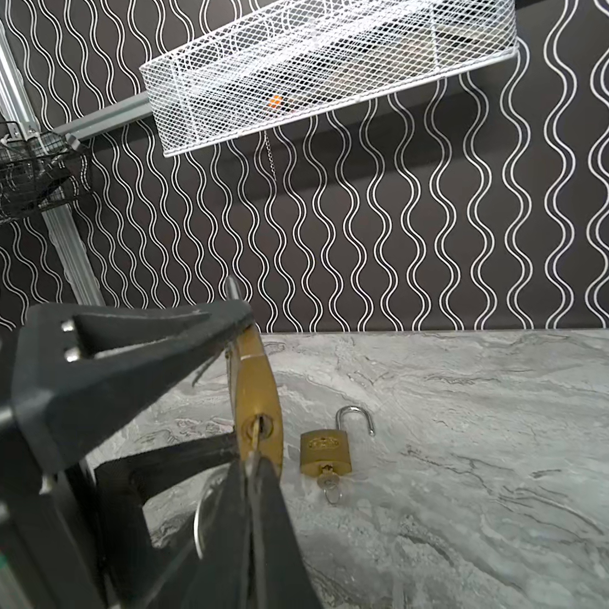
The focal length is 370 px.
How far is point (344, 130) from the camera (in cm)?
52.5
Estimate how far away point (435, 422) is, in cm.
37.6
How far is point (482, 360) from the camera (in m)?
0.440
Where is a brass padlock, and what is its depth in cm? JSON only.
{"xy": [325, 445], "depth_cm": 36.3}
